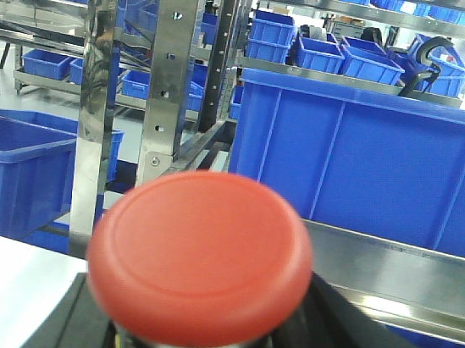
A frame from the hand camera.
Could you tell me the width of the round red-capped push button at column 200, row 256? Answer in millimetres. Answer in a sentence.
A grasp on the round red-capped push button at column 200, row 256 requires a jaw opening of about 43 millimetres.
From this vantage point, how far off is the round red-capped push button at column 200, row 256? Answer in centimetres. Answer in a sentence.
The round red-capped push button at column 200, row 256 has a depth from the camera of 7.9 centimetres.
